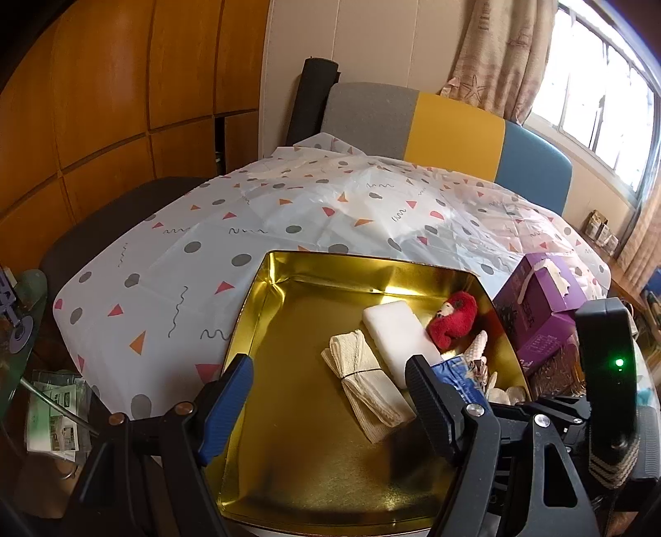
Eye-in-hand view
### Locate a gold tin tray with one point. Don't guess: give 'missing' if it isn't shown.
(289, 475)

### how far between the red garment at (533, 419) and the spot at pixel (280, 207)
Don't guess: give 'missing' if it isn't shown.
missing

### Where in the image do you see the tablecloth, and how far from the camera (in cm)? Don't guess: give 'missing' if it isn't shown.
(289, 215), 46 centimeters

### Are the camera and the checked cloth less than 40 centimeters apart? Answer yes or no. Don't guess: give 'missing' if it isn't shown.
missing

